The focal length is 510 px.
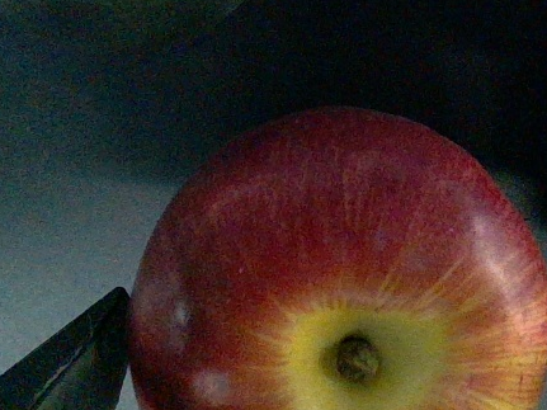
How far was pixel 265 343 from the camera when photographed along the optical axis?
0.074 metres

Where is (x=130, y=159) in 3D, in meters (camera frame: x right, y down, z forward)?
(-0.038, -0.012, 0.135)

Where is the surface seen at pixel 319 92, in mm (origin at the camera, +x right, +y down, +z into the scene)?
(11, -28, 126)

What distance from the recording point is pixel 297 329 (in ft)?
0.242

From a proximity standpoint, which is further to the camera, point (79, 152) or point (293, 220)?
point (79, 152)

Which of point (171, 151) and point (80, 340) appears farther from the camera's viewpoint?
point (171, 151)

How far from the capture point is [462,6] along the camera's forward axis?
0.118 m

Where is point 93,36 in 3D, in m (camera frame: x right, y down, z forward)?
(-0.033, -0.031, 0.093)

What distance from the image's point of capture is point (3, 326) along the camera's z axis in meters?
0.151

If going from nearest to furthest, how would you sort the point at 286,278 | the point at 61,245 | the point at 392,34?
the point at 286,278, the point at 392,34, the point at 61,245

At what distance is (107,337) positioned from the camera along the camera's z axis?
88 mm

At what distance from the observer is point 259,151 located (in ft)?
0.257

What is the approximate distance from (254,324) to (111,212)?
3.10 inches

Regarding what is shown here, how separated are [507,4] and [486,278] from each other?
0.078m

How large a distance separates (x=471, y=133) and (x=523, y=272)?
5.9 cm

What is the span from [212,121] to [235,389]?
0.074m

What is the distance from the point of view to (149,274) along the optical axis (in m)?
0.083

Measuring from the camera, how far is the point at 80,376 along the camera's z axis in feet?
0.263

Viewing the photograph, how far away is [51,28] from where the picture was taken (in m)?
0.094

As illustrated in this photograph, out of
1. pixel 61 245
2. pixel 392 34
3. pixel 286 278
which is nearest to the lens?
pixel 286 278

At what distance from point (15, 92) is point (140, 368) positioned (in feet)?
0.287

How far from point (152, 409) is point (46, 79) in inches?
3.56

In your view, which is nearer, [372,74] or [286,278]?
[286,278]
